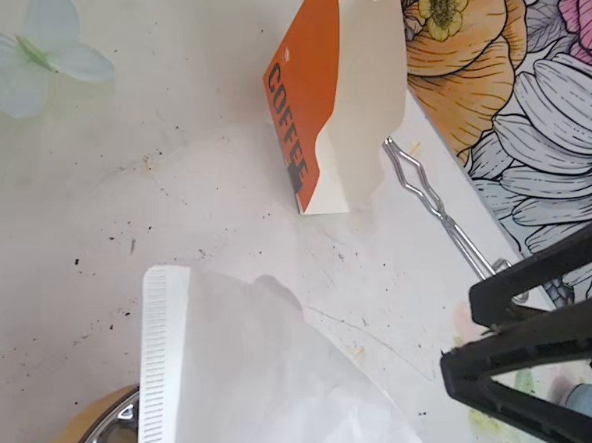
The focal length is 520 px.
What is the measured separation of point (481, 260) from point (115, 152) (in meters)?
0.36

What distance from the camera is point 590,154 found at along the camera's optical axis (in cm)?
55.6

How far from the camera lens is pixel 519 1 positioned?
54.6 cm

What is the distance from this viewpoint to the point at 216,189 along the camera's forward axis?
0.41 m

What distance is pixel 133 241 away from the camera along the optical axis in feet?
1.19

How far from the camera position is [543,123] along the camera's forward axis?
0.58 meters

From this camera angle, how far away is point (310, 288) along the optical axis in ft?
1.37

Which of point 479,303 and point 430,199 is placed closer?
point 479,303

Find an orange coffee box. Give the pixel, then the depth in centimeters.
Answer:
[327,83], 38.2 centimeters

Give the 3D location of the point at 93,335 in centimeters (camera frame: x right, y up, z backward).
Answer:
(-12.7, -6.7, -32.4)

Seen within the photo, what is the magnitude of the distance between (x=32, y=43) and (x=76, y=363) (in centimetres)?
21.5

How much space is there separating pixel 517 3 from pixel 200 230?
1.292ft

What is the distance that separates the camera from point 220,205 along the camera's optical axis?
0.41 meters

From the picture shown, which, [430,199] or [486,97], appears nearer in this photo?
[430,199]

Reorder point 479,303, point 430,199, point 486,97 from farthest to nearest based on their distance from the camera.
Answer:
1. point 486,97
2. point 430,199
3. point 479,303

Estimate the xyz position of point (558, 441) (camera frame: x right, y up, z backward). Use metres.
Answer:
(0.079, -0.062, -0.153)

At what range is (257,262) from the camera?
1.324 feet

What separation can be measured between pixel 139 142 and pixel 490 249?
363mm
